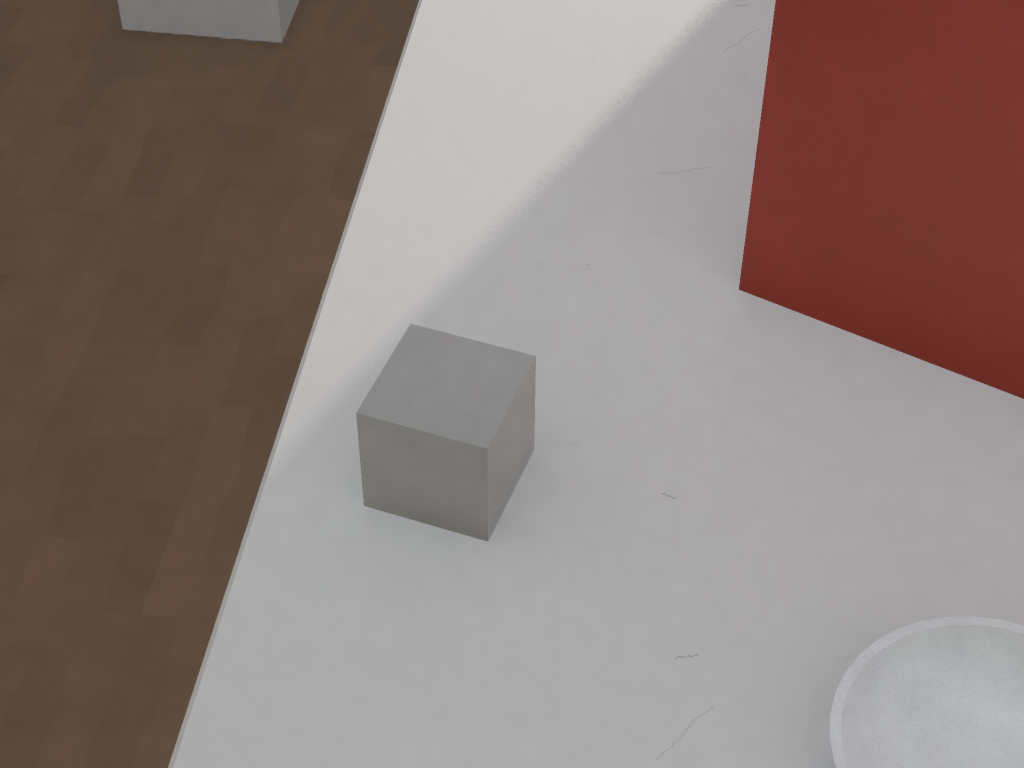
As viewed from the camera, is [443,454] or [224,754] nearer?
[224,754]

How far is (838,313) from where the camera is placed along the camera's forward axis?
0.608 m

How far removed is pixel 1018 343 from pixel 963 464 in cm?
4.5

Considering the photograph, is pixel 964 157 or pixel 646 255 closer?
pixel 964 157

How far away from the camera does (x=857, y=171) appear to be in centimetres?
56.6

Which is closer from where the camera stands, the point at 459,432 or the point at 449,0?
the point at 459,432

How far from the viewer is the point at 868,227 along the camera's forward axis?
0.578 metres

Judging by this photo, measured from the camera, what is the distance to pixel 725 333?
2.001ft

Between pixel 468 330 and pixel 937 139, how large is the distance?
17.3 cm

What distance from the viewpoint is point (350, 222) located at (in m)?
0.653

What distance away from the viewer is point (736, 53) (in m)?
0.733

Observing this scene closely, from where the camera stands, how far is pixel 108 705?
4.801 ft

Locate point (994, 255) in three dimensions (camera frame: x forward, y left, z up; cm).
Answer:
(55.8, -15.5, 4.1)

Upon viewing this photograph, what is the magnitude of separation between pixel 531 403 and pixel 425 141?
0.177 metres

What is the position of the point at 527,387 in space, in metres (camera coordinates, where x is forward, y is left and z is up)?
(0.540, -0.005, -0.001)

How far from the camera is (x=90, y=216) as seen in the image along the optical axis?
192.4cm

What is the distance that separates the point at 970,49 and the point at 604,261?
0.167 meters

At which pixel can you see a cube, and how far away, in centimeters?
[447, 431], 51.7 centimeters
